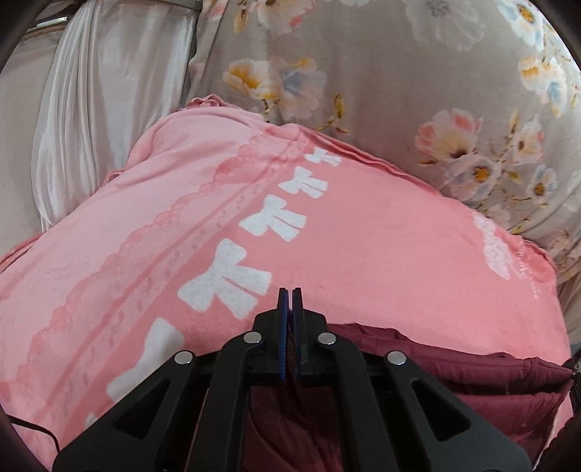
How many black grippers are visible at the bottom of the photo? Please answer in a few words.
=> One gripper.
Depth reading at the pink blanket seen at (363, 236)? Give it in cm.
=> 38.6
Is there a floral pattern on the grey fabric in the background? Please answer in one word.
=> Yes
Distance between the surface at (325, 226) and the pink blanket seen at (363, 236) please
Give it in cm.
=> 7.1
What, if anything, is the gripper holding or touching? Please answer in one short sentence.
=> The gripper is touching a dark maroon cloth.
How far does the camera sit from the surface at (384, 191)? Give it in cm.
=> 51.1
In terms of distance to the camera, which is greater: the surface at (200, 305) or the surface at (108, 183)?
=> surface at (108, 183)
